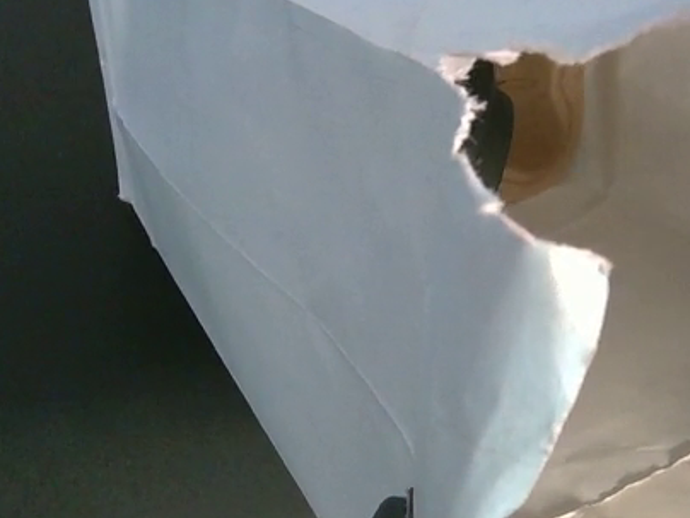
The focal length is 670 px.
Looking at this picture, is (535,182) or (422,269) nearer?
(422,269)

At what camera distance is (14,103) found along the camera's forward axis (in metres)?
0.302

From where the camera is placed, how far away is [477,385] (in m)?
0.072

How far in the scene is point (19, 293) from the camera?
10.92 inches

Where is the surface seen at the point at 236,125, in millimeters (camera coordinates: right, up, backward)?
(-22, 27, -141)

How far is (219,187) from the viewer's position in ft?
0.528

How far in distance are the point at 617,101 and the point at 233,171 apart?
210 millimetres

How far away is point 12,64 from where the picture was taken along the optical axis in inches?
12.14

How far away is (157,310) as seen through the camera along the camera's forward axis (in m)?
0.290

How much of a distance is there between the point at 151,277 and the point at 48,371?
0.054 metres

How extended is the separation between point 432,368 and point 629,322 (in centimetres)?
18.2

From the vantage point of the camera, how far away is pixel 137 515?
26.2 cm

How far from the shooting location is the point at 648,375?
0.214m

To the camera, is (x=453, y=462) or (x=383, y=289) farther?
(x=383, y=289)

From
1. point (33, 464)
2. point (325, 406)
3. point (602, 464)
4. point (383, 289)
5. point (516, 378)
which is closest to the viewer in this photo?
point (516, 378)

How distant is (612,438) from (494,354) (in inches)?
5.76

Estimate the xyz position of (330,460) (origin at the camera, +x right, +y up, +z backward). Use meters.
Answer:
(-0.003, -0.040, -0.132)

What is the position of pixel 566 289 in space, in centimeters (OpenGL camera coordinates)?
(2.1, -0.3, -6.2)

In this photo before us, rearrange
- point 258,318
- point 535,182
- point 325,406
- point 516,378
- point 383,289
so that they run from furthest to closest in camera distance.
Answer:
1. point 535,182
2. point 258,318
3. point 325,406
4. point 383,289
5. point 516,378

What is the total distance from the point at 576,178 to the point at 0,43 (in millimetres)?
261

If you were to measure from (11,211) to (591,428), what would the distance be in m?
0.239

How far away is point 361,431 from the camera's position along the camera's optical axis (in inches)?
4.53

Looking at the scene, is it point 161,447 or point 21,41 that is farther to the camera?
point 21,41
